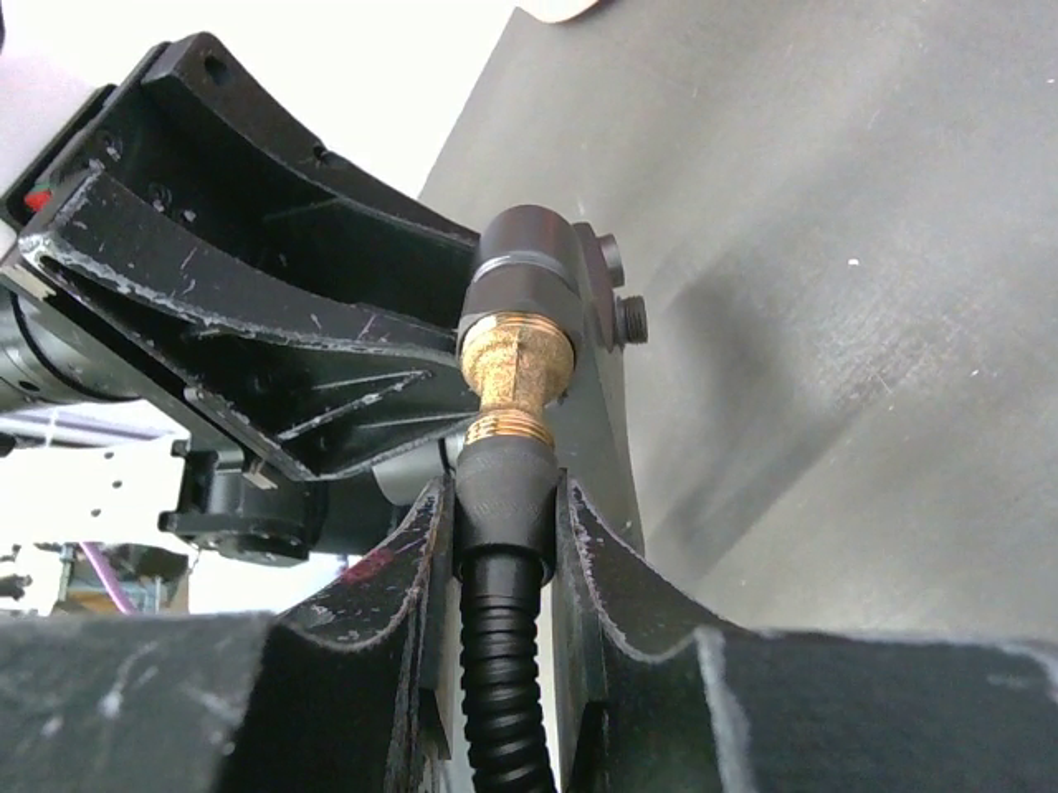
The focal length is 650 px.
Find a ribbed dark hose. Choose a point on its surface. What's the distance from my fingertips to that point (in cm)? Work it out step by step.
Where the fingertips would meet: pixel (512, 490), depth ≈ 14.9 cm
Ribbed dark hose: pixel (501, 582), depth ≈ 11.6 cm
Ahead = object depth - fingertip depth = 11.6 - 14.9 = -3.3 cm
Right of the fingertips ≈ -0.1 cm
Down from the fingertips ≈ 1.2 cm
Total distance = sqrt(ahead^2 + right^2 + down^2) = sqrt((-3.3)^2 + (-0.1)^2 + 1.2^2) = 3.5 cm
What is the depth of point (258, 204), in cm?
18.2
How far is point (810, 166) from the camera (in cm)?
27.4
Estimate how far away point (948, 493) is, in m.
0.208
